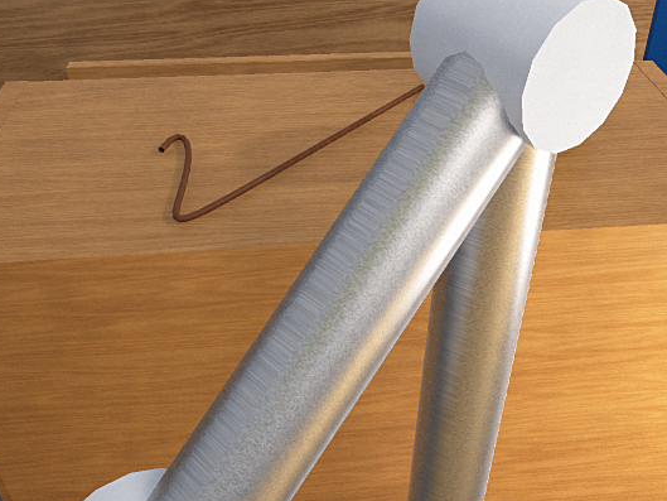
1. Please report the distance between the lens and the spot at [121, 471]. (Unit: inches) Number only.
21.7
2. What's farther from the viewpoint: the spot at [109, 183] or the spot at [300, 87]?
spot at [300, 87]
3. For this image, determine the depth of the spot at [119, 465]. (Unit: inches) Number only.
21.5
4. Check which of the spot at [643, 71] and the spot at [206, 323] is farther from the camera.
spot at [643, 71]
